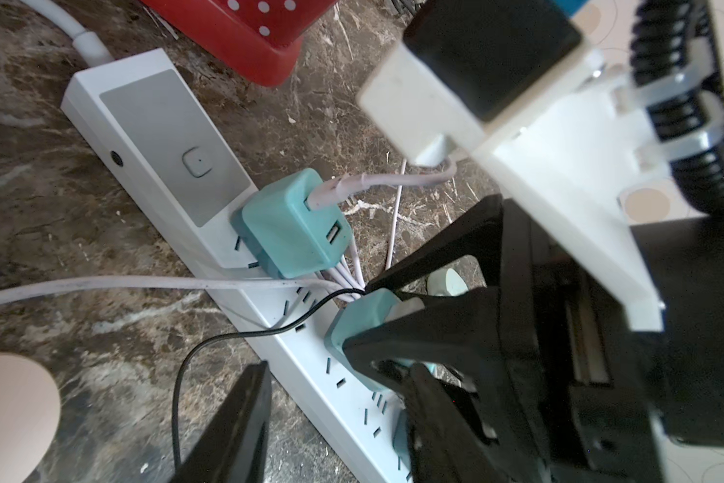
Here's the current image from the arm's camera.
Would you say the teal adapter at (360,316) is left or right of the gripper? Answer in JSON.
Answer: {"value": "right"}
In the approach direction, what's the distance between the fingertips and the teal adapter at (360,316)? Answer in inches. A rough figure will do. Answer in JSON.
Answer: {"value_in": 2}
